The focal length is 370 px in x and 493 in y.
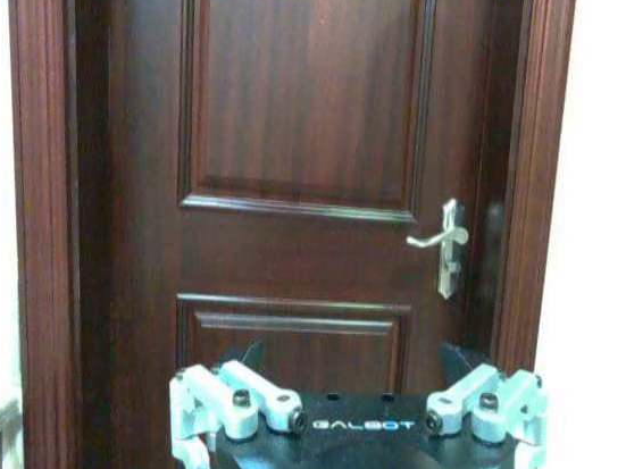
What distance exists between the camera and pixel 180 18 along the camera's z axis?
64.3cm

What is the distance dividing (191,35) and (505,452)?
675mm

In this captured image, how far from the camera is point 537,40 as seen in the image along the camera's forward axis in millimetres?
570

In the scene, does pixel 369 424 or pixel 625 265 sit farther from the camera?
pixel 625 265

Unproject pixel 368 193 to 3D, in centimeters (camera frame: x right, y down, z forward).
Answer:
(10.5, -5.8, 68.9)

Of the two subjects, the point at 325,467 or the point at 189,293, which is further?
the point at 189,293

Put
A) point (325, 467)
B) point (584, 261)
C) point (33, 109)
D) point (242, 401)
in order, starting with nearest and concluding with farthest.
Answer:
point (325, 467) < point (242, 401) < point (33, 109) < point (584, 261)

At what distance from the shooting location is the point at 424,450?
115 mm

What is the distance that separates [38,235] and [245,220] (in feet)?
1.005

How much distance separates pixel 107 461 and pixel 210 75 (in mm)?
561

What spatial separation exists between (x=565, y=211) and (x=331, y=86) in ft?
1.452

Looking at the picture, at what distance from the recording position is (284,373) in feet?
2.339

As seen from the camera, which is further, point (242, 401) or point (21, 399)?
point (21, 399)

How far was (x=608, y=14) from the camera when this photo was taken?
58.3 centimetres

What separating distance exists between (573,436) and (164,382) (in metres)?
0.764

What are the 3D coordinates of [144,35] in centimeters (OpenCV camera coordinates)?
(-28.7, -25.6, 64.3)

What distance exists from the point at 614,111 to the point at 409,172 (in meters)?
0.352

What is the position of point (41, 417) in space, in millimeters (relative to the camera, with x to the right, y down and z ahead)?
(-414, 209, 585)

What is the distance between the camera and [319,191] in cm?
68.5

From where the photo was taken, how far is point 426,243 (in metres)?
0.657

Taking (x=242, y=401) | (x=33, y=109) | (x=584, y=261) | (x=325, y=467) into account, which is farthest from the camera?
(x=584, y=261)

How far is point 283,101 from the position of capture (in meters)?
0.667

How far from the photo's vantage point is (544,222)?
588 millimetres
